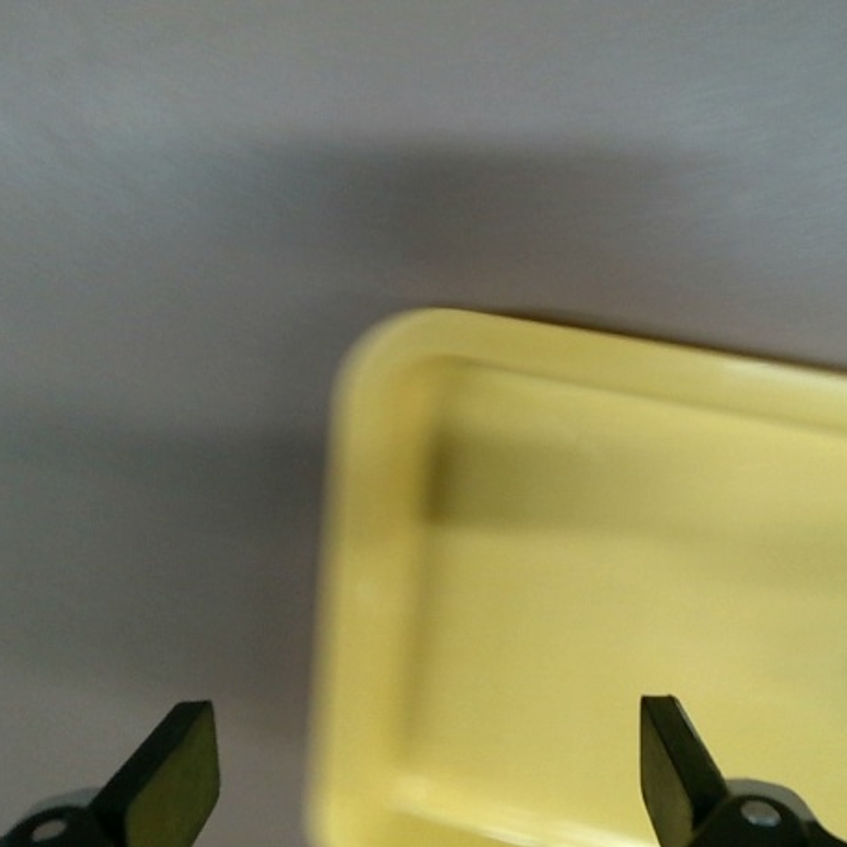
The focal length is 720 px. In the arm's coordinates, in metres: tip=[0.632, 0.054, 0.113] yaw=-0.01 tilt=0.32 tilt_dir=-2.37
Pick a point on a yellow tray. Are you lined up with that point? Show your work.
Yellow tray: at (580, 521)
Spot straight below the gripper: (512, 511)
Error right in the picture ≈ 0.025 m
Error up in the picture ≈ -0.002 m
Picture right, in the arm's axes = (cos(yaw), sin(yaw)) = (cos(-0.01), sin(-0.01)) = (1.000, -0.010)
Picture up, in the arm's axes = (-sin(yaw), cos(yaw)) = (0.010, 1.000)
Move = error right × picture right + error up × picture up = 0.025 × (1.000, -0.010) + (-0.002) × (0.010, 1.000) = (0.025, -0.002) m
Target = tip + move = (0.632, 0.054) + (0.025, -0.002) = (0.657, 0.052) m
Length of the move = √(0.025² + (-0.002)²) = 0.025 m
Lined up (within 0.02 m)? 0.025 ≥ 0.02, so no
